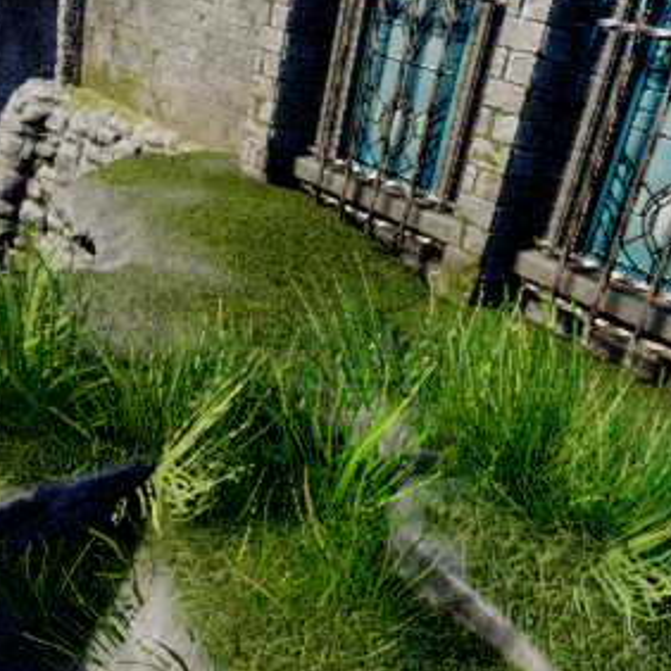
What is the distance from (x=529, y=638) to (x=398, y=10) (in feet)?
20.7

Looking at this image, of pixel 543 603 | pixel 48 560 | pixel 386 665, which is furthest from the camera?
pixel 48 560

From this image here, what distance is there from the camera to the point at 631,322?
235 inches

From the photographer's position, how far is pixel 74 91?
37.9 feet

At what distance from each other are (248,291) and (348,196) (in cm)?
278

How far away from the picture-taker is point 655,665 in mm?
2965

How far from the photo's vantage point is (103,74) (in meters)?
11.3

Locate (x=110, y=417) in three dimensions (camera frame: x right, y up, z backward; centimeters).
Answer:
(-106, -41, -383)

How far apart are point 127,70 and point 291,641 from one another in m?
9.57

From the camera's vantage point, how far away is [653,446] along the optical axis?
121 inches

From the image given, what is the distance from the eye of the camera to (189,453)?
376 centimetres

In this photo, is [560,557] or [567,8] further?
[567,8]

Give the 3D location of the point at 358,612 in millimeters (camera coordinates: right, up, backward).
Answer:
(109, -1148, -3126)

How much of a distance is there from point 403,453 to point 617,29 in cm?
404

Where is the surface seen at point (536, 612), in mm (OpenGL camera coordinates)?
(854, -1166, -3091)

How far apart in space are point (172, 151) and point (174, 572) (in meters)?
7.53

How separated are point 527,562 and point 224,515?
1393 mm

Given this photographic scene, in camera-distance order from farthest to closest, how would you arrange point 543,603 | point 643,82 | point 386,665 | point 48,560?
1. point 643,82
2. point 48,560
3. point 543,603
4. point 386,665

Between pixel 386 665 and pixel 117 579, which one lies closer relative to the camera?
pixel 386 665

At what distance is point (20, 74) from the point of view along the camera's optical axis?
3724 cm

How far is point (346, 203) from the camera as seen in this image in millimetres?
8285

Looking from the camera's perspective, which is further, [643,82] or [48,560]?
[643,82]

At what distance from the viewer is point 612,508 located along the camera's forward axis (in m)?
3.41
